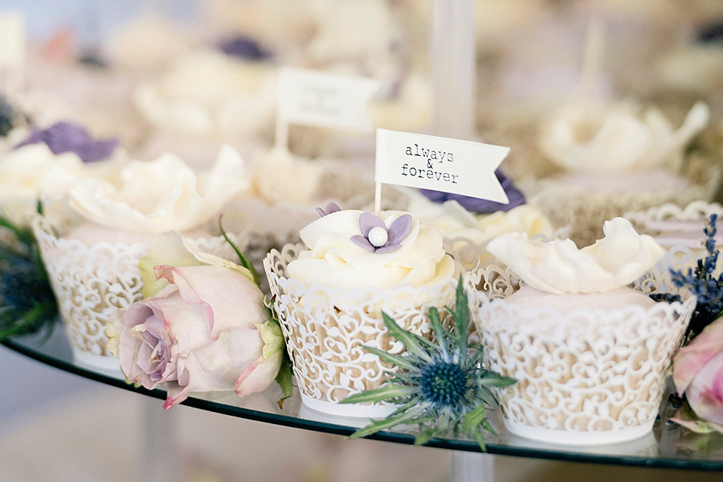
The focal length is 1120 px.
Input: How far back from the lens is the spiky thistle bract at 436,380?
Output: That's 15.3 inches.
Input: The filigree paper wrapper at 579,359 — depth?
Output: Roughly 14.7 inches from the viewpoint.
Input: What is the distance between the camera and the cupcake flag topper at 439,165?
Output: It's 16.1 inches away.
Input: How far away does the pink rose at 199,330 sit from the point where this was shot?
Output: It's 16.0 inches away.
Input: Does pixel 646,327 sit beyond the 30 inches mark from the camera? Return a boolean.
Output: False
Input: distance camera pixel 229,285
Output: 16.4 inches, roughly.
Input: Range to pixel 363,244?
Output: About 15.7 inches.
